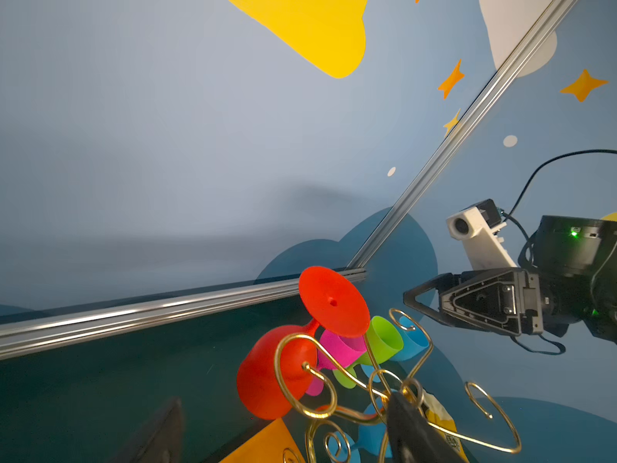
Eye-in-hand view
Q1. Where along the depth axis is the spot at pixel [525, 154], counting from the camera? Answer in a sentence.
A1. The spot at pixel [525, 154] sits about 25.8 inches away.

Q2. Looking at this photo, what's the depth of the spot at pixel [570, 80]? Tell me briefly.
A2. 24.1 inches from the camera.

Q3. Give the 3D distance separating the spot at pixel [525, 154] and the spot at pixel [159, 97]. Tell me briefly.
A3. Looks like 29.6 inches.

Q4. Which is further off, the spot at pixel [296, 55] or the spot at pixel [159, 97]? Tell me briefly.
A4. The spot at pixel [296, 55], by depth.

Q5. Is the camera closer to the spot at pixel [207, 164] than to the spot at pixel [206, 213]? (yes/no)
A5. yes

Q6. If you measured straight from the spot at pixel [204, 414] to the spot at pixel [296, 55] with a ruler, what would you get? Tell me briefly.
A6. Around 20.1 inches.

